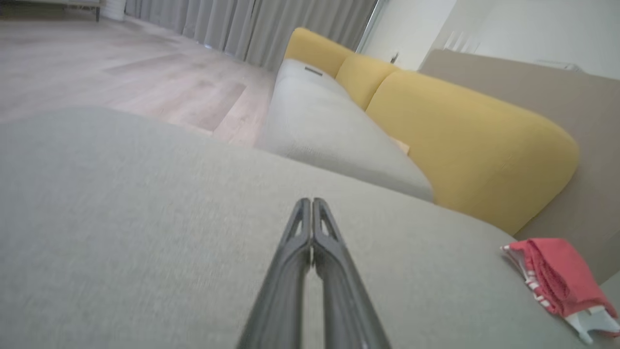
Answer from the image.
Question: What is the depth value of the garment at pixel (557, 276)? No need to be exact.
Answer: approximately 37 cm

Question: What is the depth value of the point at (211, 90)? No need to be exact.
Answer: approximately 175 cm

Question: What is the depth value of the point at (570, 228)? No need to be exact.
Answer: approximately 70 cm

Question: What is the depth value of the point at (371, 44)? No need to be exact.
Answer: approximately 288 cm

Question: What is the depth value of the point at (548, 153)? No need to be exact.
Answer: approximately 65 cm

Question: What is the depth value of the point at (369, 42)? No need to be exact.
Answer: approximately 296 cm

